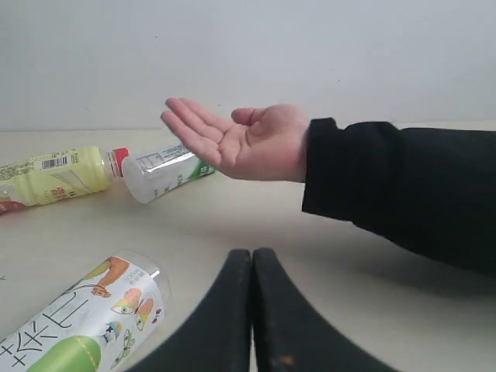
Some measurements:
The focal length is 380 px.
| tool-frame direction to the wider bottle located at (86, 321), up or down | down |
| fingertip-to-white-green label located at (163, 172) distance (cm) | 38.4 |
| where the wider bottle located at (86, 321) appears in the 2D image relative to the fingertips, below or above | below |
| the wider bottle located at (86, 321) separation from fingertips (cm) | 20.6 |
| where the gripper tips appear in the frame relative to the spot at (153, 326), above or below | above |
